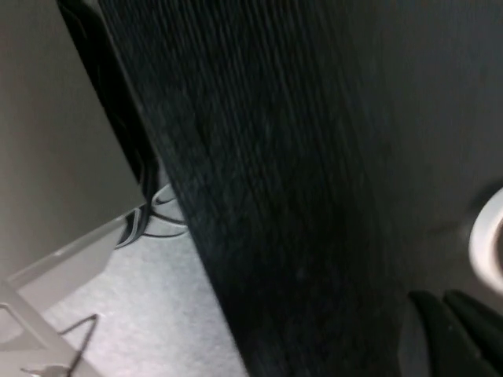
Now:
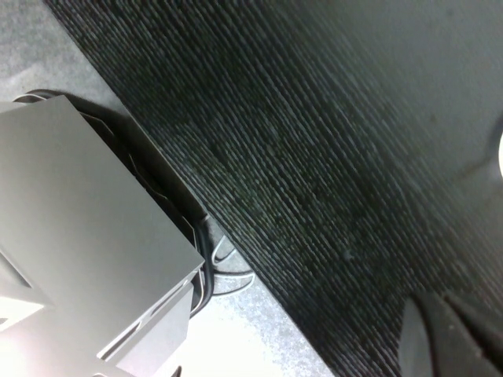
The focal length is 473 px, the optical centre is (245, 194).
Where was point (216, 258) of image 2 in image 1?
[157, 200]
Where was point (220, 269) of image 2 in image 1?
[157, 212]
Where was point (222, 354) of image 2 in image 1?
[135, 292]
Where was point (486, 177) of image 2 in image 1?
[455, 239]
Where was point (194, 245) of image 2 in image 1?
[139, 182]
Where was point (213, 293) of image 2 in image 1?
[144, 232]
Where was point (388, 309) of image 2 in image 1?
[320, 335]
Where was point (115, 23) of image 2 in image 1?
out of view
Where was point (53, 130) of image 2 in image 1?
[24, 19]
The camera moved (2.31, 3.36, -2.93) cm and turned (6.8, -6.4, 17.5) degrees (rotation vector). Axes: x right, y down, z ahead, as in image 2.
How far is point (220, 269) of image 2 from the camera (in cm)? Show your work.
In image 1: (157, 212)
Lens distortion: small
With the camera's turn undone = (157, 212) rotated by (-6.8, 6.4, -17.5) degrees = (227, 285)
Disparity in y = 285 - 269 = 16 px
Pixels from centre = 285 - 194 = 91 px
Depth = (focal length * move down - pixels from centre * move ahead) / disparity = (473 * 3.36 - 91 * (-2.93)) / 16 = (1589.28 - (-266.63)) / 16 = 1855.91 / 16 = 116.0 cm
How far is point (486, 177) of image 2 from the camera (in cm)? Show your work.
In image 1: (455, 239)
Lens distortion: small
With the camera's turn undone = (455, 239) rotated by (-6.8, 6.4, -17.5) degrees = (537, 221)
Disparity in x = 537 - 486 = 51 px
Pixels from centre = 537 - 245 = 292 px
Depth = (focal length * move right - pixels from centre * move ahead) / disparity = (473 * 2.31 - 292 * (-2.93)) / 51 = (1092.63 - (-855.56)) / 51 = 1948.19 / 51 = 38.2 cm
